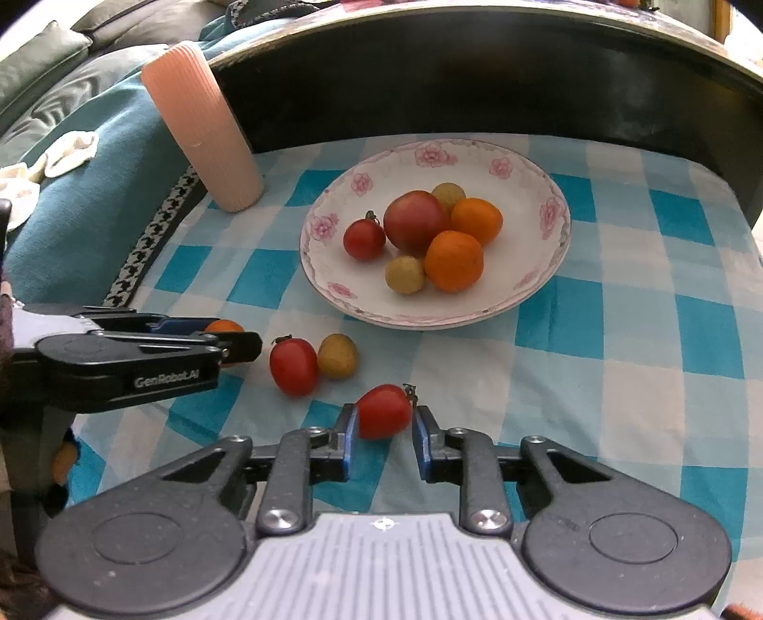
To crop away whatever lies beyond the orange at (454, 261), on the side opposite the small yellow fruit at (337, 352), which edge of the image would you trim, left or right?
right
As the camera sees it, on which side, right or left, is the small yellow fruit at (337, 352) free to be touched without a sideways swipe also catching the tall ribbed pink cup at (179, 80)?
right
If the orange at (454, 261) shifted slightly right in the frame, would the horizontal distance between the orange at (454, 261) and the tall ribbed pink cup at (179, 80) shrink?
no
